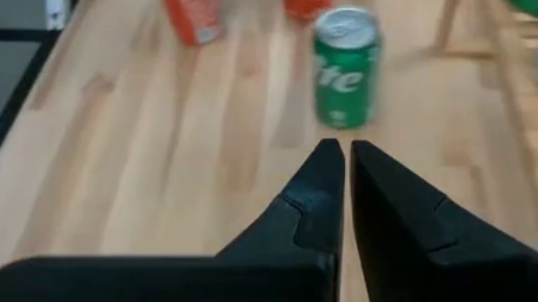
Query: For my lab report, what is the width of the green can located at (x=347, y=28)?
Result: 54 millimeters
